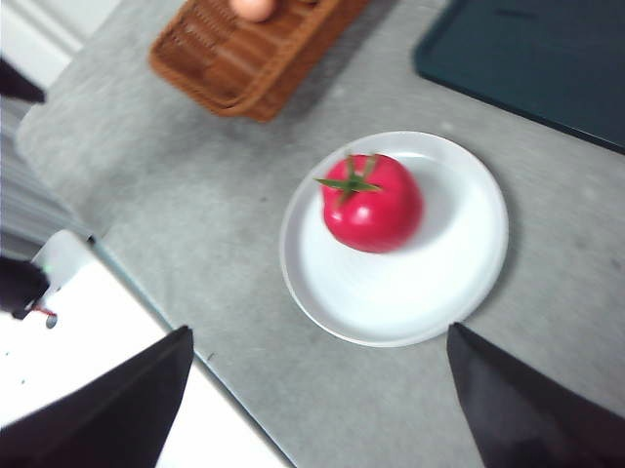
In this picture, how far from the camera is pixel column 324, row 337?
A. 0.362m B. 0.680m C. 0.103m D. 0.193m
A. 0.362m
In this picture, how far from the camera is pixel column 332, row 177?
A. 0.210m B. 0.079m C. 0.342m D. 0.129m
C. 0.342m
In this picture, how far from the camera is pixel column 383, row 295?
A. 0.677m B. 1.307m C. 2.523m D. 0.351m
D. 0.351m
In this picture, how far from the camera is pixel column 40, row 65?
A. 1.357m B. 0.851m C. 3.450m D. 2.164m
A. 1.357m
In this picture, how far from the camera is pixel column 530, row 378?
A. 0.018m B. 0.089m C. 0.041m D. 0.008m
B. 0.089m
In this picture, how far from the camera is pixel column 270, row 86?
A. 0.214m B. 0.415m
B. 0.415m
